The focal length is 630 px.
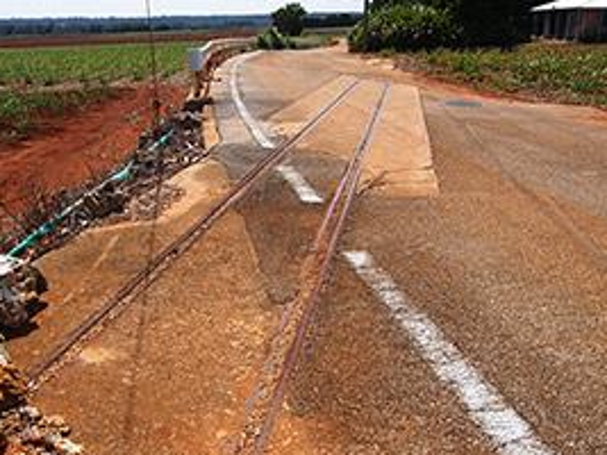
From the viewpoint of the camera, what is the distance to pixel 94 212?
23.8 ft

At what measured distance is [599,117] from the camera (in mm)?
14558

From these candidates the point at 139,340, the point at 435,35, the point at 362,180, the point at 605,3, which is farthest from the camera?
the point at 605,3

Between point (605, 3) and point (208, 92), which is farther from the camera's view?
point (605, 3)

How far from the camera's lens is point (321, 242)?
20.7ft

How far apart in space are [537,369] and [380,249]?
7.35 ft

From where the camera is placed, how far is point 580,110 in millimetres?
15562

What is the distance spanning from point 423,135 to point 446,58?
17615 mm

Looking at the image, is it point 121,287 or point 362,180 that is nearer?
point 121,287

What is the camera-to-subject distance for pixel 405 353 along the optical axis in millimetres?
4291

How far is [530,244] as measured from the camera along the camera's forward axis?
6232 millimetres

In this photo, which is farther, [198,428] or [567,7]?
[567,7]

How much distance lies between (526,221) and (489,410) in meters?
3.64

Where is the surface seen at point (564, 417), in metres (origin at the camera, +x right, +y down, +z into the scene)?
(1.50, 1.10, 3.64)

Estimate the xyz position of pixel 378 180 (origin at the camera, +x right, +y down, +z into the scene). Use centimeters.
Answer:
(99, -61, 849)

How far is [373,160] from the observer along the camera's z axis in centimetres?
962

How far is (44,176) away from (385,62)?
2080 centimetres

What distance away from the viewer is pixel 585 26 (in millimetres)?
47171

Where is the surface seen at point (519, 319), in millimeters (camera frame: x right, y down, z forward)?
(1610, 700, 4757)

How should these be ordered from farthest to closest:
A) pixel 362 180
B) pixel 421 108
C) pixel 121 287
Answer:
pixel 421 108, pixel 362 180, pixel 121 287

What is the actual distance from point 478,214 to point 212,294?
3.37 m

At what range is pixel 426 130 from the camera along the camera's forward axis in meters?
12.1

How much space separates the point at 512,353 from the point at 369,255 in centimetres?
191
